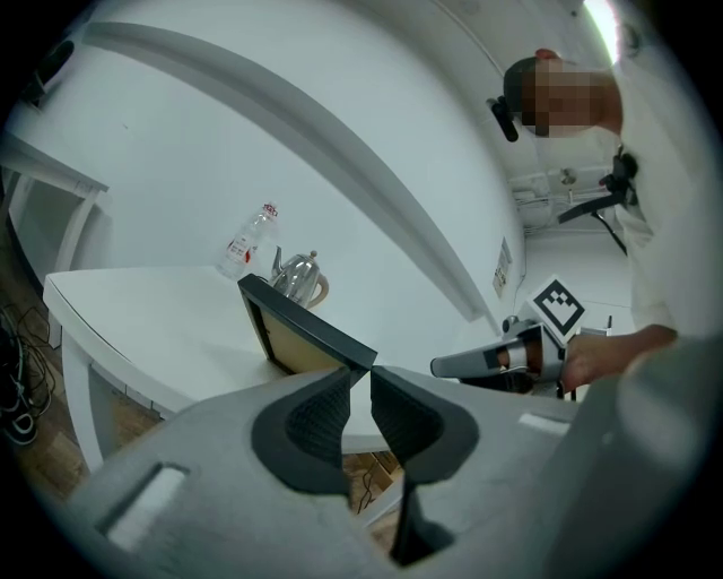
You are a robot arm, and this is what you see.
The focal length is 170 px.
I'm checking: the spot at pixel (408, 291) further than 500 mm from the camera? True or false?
True.
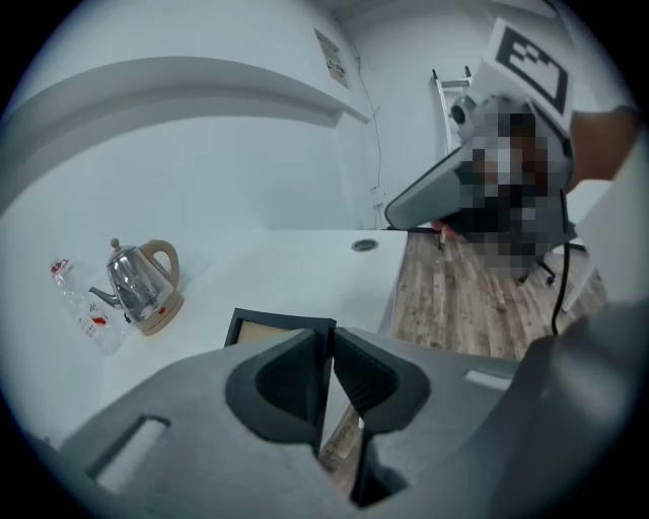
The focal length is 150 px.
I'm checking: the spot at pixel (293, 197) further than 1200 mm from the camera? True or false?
False.
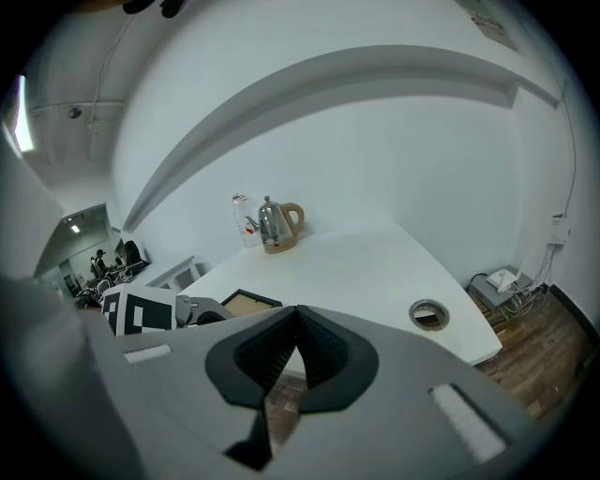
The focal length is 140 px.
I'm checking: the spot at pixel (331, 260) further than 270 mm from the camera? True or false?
True.
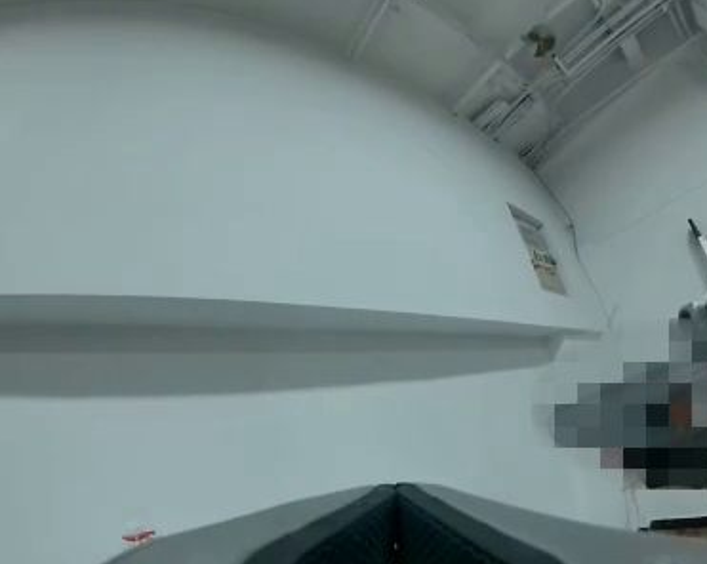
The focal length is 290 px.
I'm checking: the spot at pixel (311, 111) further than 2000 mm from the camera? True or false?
False.
